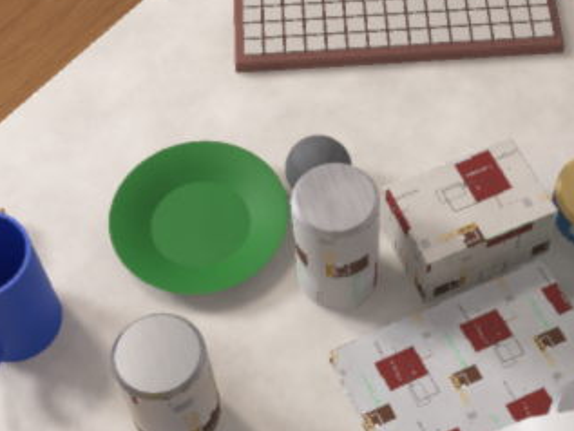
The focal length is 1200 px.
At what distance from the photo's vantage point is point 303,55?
1088 mm

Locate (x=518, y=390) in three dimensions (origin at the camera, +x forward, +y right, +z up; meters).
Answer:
(0.901, 0.176, -0.133)

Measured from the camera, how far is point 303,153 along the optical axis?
983 millimetres

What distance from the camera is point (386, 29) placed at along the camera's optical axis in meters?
1.10

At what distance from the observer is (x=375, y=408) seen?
35.44 inches

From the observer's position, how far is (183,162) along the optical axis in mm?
1036

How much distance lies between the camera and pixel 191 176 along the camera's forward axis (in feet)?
3.39

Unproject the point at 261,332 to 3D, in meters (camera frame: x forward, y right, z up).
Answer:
(0.961, -0.020, -0.094)

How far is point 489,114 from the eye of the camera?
3.475 ft

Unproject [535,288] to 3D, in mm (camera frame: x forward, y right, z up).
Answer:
(945, 198, -58)

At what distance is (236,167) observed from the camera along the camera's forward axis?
103.0cm

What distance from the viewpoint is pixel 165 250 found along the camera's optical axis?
3.283 feet
